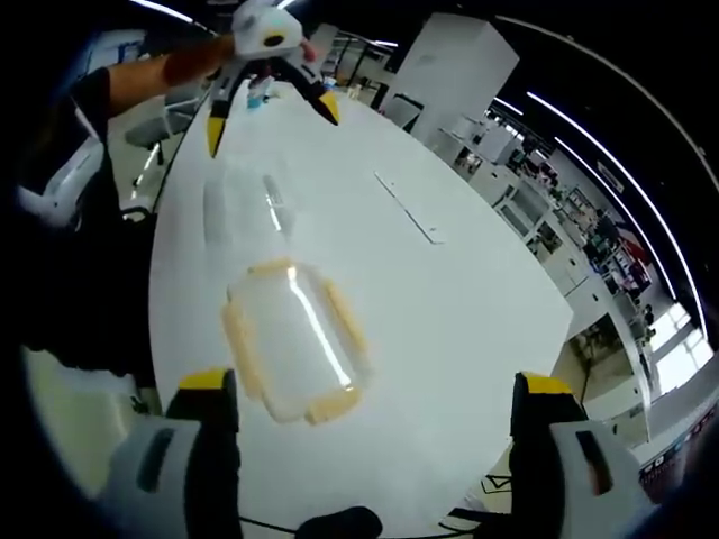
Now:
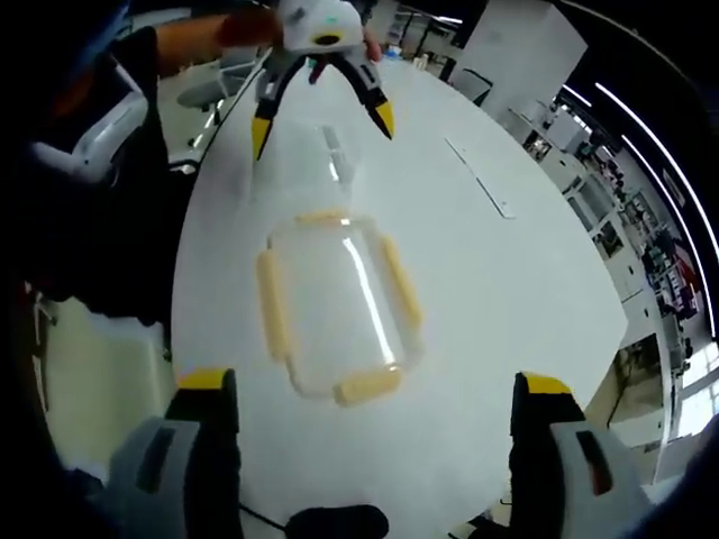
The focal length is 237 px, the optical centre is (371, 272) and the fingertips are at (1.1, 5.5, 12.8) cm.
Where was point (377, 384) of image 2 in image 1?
[339, 403]
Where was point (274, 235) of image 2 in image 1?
[232, 288]
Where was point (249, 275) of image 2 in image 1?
[217, 327]
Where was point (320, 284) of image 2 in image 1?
[278, 327]
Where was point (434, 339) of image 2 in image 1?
[382, 361]
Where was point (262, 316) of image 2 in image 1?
[234, 361]
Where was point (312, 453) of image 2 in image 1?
[298, 468]
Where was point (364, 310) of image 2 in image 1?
[317, 344]
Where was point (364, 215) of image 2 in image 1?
[308, 262]
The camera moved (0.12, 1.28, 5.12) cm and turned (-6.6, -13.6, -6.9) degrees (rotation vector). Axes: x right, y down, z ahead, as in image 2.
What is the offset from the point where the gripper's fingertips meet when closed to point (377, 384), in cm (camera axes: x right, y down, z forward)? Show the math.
Match in image 1: (339, 403)
Lens distortion: too large to triangulate
Estimated depth ≈ 22.0 cm
Right of the camera ≈ 0.6 cm
Down from the camera ≈ 11.2 cm
From the fingertips = (right, down, depth) - fingertips = (0.6, 11.2, 22.0) - (1.1, 5.5, 12.8) = (-0.5, 5.7, 9.2) cm
Between the fingers? no
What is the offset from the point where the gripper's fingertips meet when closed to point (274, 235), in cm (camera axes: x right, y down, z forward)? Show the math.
Match in image 1: (232, 288)
Lens distortion: too large to triangulate
Estimated depth ≈ 27.2 cm
Right of the camera ≈ -12.0 cm
Down from the camera ≈ -4.6 cm
From the fingertips = (right, down, depth) - fingertips = (-12.0, -4.6, 27.2) - (1.1, 5.5, 12.8) = (-13.1, -10.1, 14.4) cm
Between the fingers? no
